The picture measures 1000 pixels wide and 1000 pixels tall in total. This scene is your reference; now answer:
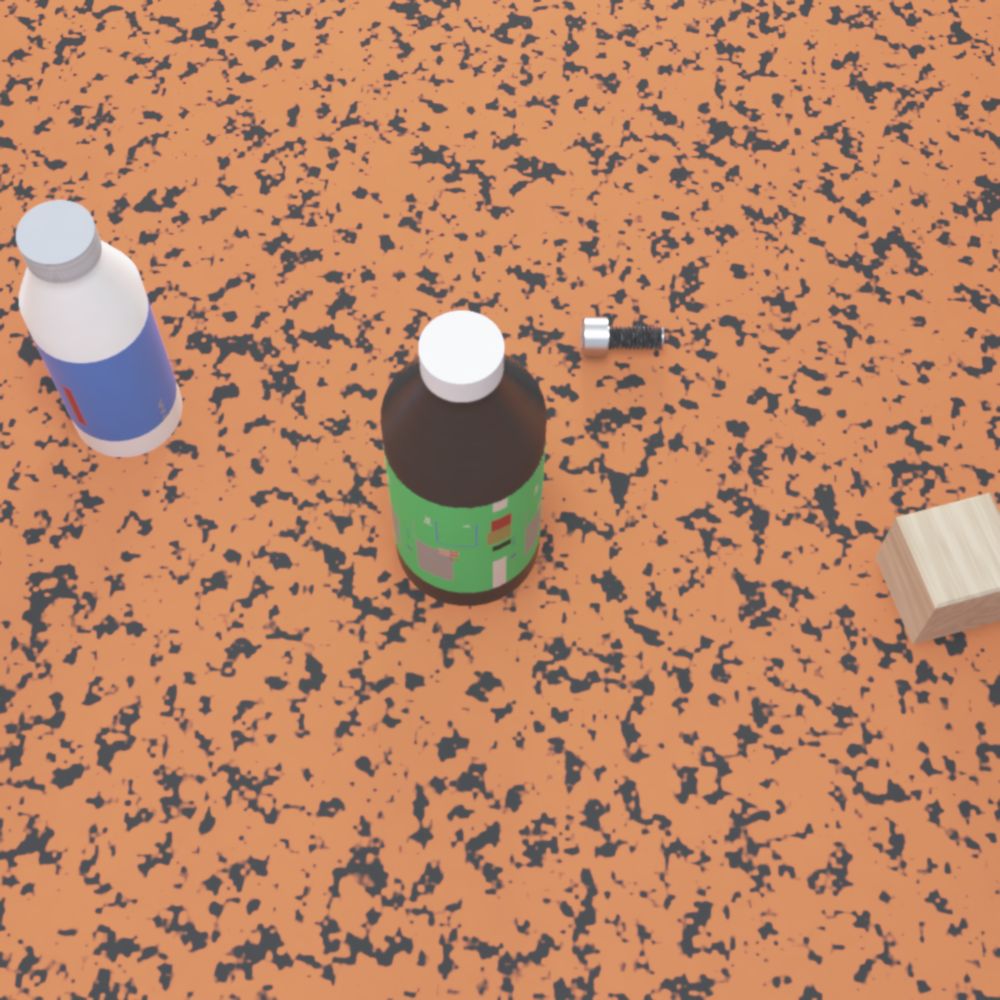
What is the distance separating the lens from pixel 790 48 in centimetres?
83.4

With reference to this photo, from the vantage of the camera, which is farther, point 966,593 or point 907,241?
point 907,241

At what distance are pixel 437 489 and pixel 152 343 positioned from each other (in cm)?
15.9

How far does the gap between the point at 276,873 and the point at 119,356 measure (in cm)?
21.9

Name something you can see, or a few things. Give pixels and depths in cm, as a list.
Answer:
- block [944, 567]: 65.5 cm
- bottle [465, 463]: 58.7 cm

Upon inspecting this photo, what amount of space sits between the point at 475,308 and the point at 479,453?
0.626ft

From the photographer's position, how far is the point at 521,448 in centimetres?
59.4

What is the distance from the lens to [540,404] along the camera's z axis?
60.5cm

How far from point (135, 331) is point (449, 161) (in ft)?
0.709

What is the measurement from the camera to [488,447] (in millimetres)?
585

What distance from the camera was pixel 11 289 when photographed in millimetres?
765

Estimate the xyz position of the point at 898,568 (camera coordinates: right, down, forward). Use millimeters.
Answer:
(169, 29, 678)

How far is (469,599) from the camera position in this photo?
686 millimetres

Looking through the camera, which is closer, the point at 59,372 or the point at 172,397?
the point at 59,372

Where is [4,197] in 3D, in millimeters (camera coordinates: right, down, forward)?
(-244, -149, 790)

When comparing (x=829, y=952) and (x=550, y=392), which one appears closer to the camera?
(x=829, y=952)

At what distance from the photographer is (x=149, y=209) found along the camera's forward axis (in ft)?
2.581

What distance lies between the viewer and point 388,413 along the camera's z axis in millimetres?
601
